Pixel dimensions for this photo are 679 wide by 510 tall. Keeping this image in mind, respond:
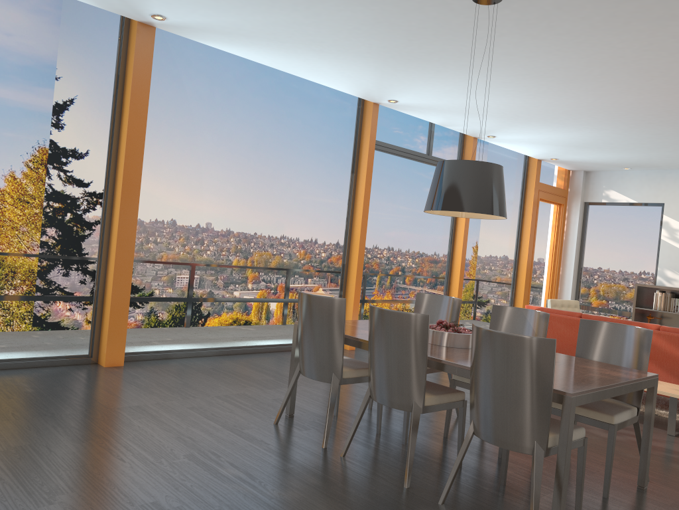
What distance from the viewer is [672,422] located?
4898 mm

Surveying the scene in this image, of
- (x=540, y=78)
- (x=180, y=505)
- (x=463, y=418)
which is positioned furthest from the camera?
(x=540, y=78)

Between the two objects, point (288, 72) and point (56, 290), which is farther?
point (288, 72)

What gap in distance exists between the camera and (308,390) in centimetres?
522

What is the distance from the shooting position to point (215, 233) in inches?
246

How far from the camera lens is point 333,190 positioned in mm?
7337

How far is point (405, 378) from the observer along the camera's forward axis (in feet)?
11.2

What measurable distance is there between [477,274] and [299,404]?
556 centimetres

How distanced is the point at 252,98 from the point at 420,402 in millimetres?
4199

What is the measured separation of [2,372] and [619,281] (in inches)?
383

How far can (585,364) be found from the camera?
374 centimetres

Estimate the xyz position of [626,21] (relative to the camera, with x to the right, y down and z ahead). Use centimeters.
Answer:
(210, -167, 431)

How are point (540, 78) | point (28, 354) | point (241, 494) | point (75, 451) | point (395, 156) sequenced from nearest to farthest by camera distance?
point (241, 494), point (75, 451), point (28, 354), point (540, 78), point (395, 156)

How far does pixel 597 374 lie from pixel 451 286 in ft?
18.6

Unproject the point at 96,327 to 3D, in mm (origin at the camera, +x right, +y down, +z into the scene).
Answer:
(-2244, 718, 5429)

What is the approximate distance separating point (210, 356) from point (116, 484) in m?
3.27

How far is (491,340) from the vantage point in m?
2.92

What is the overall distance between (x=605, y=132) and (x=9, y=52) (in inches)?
273

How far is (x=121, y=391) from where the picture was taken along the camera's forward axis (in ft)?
15.2

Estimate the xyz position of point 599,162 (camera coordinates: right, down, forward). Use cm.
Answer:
(442, -149, 1001)

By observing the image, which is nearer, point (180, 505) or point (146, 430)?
point (180, 505)

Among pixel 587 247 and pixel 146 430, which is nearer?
pixel 146 430

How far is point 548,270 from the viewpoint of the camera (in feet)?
36.2
